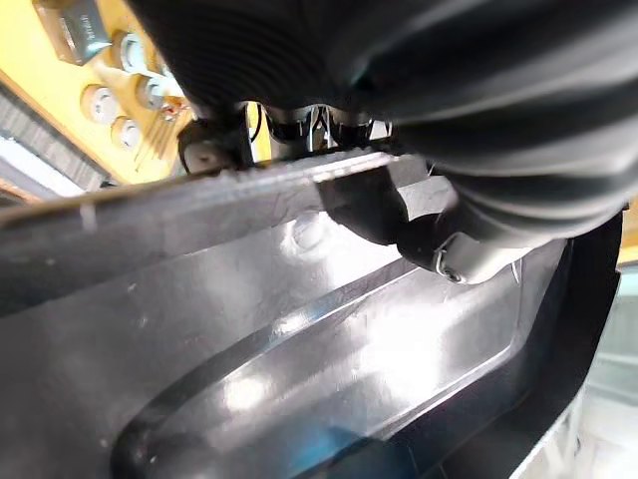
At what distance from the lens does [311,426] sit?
0.15 m

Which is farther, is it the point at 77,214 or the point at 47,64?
the point at 47,64

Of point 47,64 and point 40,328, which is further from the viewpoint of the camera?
point 47,64

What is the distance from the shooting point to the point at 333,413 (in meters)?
0.15

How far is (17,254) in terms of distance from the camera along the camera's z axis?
0.197 feet

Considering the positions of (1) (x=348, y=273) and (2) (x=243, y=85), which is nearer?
(2) (x=243, y=85)

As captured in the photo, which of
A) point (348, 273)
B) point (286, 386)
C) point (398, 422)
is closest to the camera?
point (348, 273)

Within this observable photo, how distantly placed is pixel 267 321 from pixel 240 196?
0.05 m

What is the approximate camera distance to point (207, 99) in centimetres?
6.7

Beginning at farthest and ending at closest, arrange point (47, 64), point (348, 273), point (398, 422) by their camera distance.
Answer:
point (47, 64), point (398, 422), point (348, 273)

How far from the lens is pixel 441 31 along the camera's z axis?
0.04 meters

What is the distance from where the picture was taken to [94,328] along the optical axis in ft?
0.27

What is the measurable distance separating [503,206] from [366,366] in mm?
120

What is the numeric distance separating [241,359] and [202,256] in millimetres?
41

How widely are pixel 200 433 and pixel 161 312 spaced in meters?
0.05

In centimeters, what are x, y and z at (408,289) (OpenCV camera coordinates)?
(3.9, 2.0, 14.9)

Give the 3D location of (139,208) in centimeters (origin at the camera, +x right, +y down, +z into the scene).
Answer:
(-3.9, -0.8, 6.2)

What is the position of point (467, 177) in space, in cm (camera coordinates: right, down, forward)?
(2.8, -1.4, 6.1)

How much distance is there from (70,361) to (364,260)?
3.52 inches

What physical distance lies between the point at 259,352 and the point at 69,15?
0.79 metres

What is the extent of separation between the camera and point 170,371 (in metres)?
0.09

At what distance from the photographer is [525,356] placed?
0.22 meters

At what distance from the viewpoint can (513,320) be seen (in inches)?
8.19
